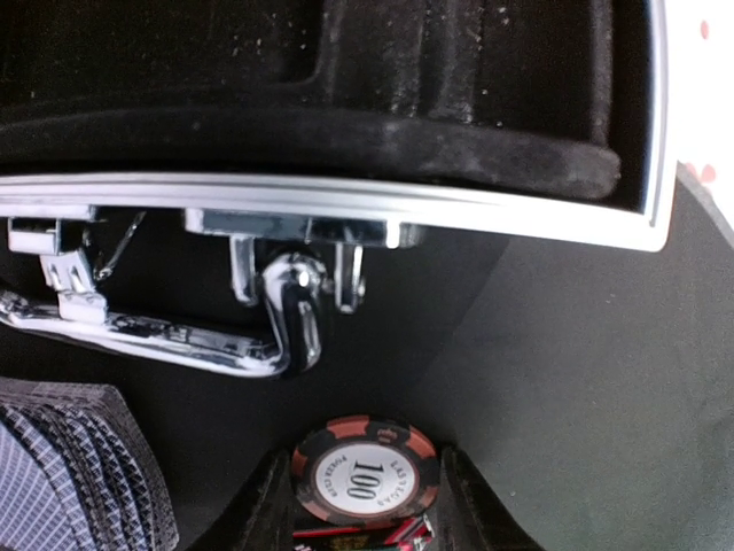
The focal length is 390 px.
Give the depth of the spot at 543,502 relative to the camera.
9.5 centimeters
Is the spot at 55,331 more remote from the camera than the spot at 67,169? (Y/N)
Y
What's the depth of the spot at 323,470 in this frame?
8.9 centimeters
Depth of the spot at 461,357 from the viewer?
8.5 centimeters
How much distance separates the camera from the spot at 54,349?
8.7 centimeters
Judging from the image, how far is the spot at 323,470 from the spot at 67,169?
8.5 centimeters
